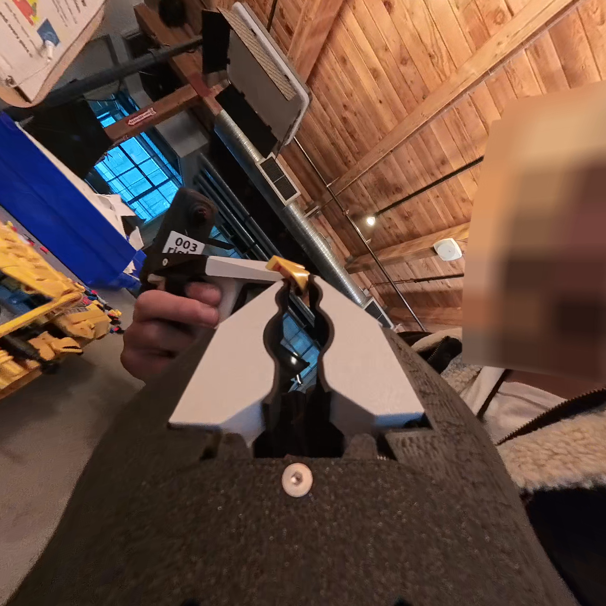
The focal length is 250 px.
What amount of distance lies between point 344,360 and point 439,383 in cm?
2.8

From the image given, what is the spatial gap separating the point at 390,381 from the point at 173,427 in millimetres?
60

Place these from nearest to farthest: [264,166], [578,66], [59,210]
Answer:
[59,210] → [578,66] → [264,166]

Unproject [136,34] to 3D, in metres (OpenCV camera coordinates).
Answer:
(-2.580, -4.147, 3.933)

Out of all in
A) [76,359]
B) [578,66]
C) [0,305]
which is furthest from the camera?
[578,66]

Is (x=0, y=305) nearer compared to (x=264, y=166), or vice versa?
(x=0, y=305)

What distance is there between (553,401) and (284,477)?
0.305m

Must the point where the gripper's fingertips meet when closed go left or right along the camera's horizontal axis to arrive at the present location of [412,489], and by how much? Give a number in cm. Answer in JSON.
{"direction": "right", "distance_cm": 2.1}

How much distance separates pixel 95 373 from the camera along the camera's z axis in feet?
0.855

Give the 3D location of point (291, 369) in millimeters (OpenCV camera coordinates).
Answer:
(-170, 978, 3743)

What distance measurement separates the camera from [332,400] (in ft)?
0.232

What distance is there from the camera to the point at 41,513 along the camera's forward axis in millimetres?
127

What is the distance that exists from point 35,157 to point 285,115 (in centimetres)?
59.8

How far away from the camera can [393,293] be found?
4.695m

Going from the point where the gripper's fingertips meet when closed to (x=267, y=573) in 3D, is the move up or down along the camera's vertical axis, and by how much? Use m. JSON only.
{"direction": "down", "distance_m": 0.056}

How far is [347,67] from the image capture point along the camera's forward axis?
8.586 ft

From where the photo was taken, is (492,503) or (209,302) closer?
(492,503)

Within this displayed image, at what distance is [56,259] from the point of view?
1.400ft

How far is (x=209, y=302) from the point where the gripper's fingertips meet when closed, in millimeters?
83

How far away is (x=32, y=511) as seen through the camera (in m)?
0.124

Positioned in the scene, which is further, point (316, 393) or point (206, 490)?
point (316, 393)

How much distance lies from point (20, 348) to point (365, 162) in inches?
124.65

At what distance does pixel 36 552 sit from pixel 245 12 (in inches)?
37.66

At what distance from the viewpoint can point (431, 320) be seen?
3.964 meters

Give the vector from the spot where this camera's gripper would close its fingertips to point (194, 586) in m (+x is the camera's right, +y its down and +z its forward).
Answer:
(-0.016, 0.057, -0.115)

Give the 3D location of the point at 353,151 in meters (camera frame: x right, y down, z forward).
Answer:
(0.646, -1.933, 3.240)

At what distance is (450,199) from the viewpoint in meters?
2.754
